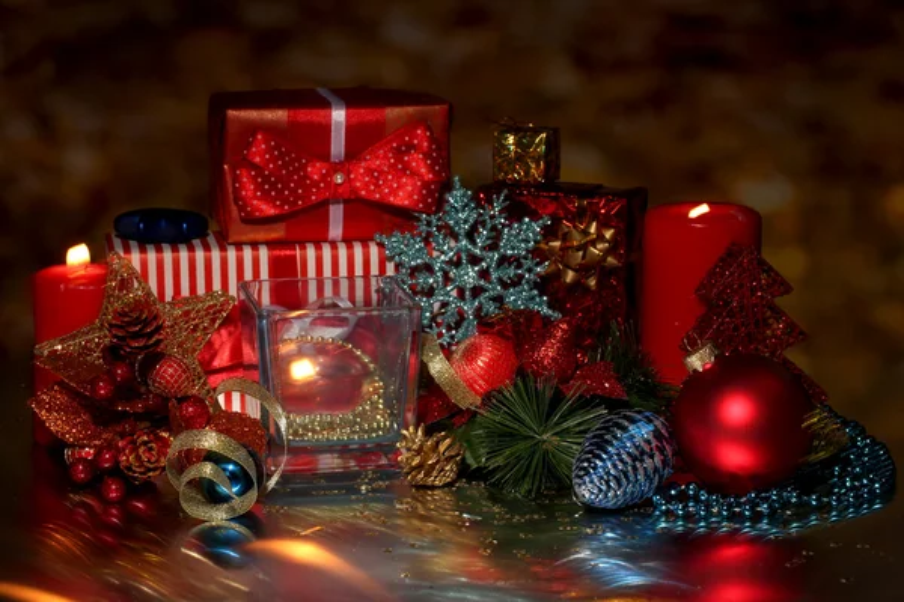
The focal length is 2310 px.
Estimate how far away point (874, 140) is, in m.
1.455
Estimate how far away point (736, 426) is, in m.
1.077
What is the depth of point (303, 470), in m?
1.147
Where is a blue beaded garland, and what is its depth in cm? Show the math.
Position in the image: (803, 494)
Edge pixels: (662, 515), (894, 470)
Size in the image = √((894 - 662)² + (515 - 470)²) = 236 px
Actual size ≈ 11.5 cm
Depth = focal length × actual size / size in the image = 2310 × 11.5 / 236 = 112.6 cm
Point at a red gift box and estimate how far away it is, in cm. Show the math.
Position in the image: (237, 268)
Edge pixels: (107, 250), (393, 265)
Size in the image = √((393 - 107)² + (265 - 250)²) = 286 px
Actual size ≈ 15.5 cm
Depth = focal length × actual size / size in the image = 2310 × 15.5 / 286 = 125.2 cm
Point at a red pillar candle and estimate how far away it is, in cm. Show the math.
Position in the image: (65, 307)
Edge pixels: (35, 440), (82, 244)
Size in the image = √((82 - 35)² + (440 - 244)²) = 202 px
Actual size ≈ 10.6 cm
Depth = focal length × actual size / size in the image = 2310 × 10.6 / 202 = 121.2 cm
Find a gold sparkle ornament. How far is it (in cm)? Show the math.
Position in the image: (172, 333)
Edge pixels: (35, 351), (234, 303)
Size in the image = √((234 - 35)² + (351 - 303)²) = 205 px
Actual size ≈ 10.5 cm
Depth = focal length × actual size / size in the image = 2310 × 10.5 / 205 = 118.3 cm
